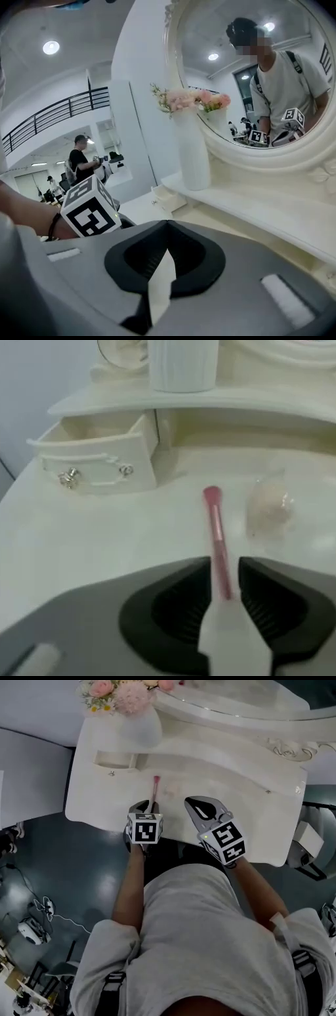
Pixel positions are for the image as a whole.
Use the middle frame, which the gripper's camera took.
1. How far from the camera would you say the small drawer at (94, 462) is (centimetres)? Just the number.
16.5
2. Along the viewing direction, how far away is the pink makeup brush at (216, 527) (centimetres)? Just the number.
15.7
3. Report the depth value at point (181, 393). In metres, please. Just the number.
0.160
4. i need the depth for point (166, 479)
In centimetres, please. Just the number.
20.7
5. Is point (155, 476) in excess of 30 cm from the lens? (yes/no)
no
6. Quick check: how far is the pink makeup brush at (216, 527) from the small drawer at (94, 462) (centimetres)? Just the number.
14.4
